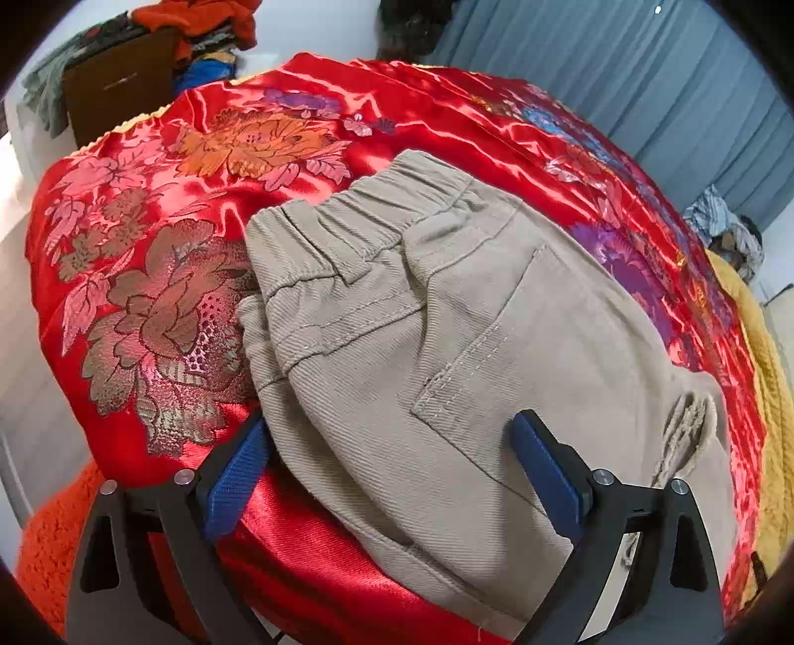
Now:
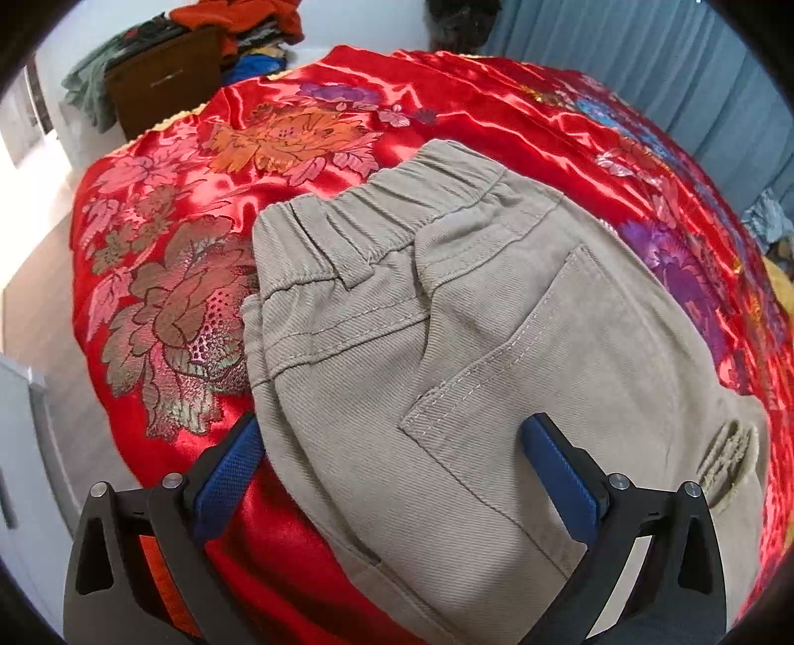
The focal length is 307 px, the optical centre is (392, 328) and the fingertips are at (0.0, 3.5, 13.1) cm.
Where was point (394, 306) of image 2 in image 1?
[393, 297]
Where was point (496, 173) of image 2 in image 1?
[464, 182]
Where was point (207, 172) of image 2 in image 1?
[177, 176]
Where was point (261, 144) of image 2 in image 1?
[232, 148]
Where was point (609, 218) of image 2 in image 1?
[560, 221]
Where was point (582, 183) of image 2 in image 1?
[533, 189]
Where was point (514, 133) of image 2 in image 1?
[469, 142]
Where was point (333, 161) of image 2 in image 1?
[306, 167]
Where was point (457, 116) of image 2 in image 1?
[415, 126]
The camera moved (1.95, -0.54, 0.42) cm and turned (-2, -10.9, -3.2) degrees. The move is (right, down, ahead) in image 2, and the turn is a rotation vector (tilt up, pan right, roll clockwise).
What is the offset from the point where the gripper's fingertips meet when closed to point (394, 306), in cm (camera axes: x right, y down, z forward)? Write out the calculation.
Same point in image 1: (393, 297)
Lens distortion: small
With the camera's turn undone = (393, 297) rotated by (2, 10.9, 3.2) degrees = (454, 287)
Disparity in x = 454 - 394 = 60 px
Pixels from centre = 454 - 392 = 62 px
Depth = (focal length * move right - pixels from centre * move ahead) / disparity = (307 * 1.95 - 62 * 0.42) / 60 = (598.65 - 26.04) / 60 = 572.61 / 60 = 9.5 cm
Right of the camera = (x - centre x) * depth / focal length = (394 - 392) * 9.5 / 307 = 0.1 cm
Down from the camera = (y - centre y) * depth / focal length = (306 - 328) * 9.5 / 307 = -0.7 cm
Offset = (right, down, depth) - fingertips = (0.1, -0.7, 9.5) - (0.0, 3.5, 13.1) = (0.1, -4.2, -3.6) cm
Between the fingers? no
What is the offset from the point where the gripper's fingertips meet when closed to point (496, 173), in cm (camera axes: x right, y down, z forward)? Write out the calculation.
Same point in image 1: (464, 182)
Lens distortion: too large to triangulate
Depth ≈ 14.0 cm
Right of the camera ≈ 5.4 cm
Down from the camera ≈ -8.1 cm
Offset = (right, down, depth) - fingertips = (5.4, -8.1, 14.0) - (0.0, 3.5, 13.1) = (5.4, -11.6, 0.9) cm
Between the fingers? no
